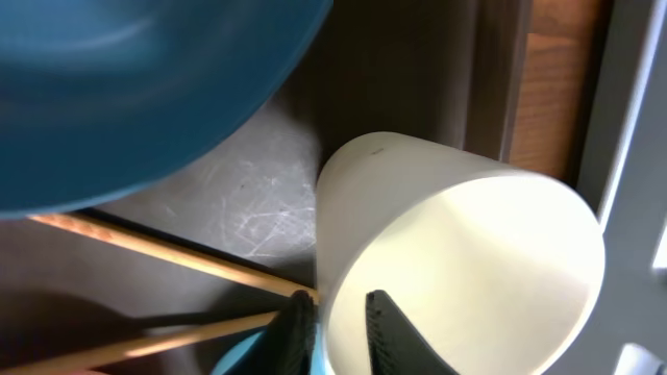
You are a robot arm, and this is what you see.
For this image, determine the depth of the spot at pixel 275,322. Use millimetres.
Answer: 73 mm
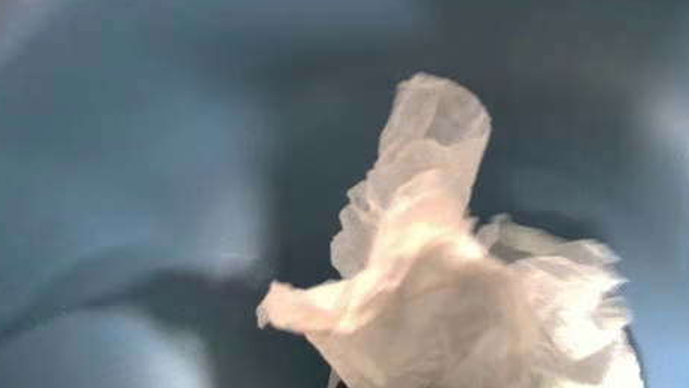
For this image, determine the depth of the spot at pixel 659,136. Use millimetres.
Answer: 94 mm
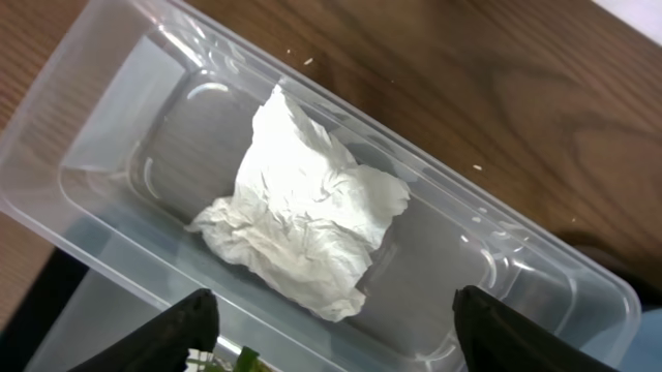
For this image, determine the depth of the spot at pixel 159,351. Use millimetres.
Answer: 66 mm
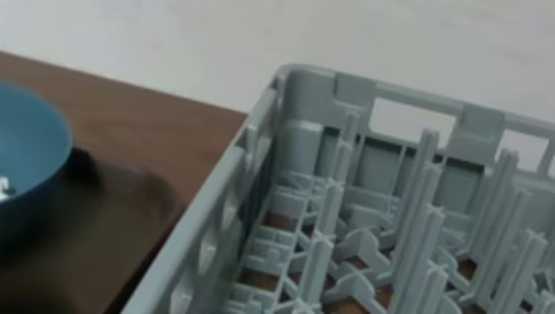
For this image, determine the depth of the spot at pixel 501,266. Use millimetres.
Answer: 397 mm
